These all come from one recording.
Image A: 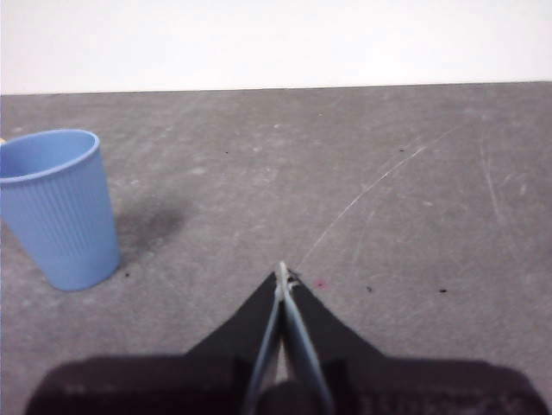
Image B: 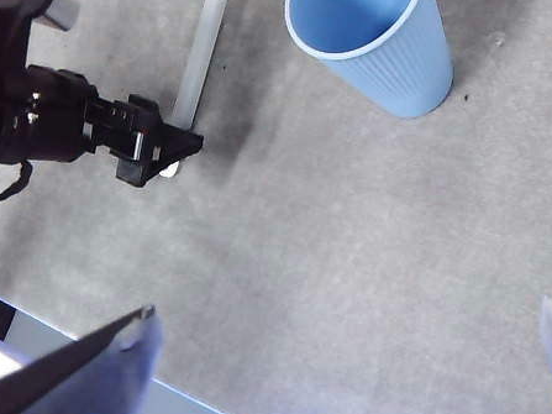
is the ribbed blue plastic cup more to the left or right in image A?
left
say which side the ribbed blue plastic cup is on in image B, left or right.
right
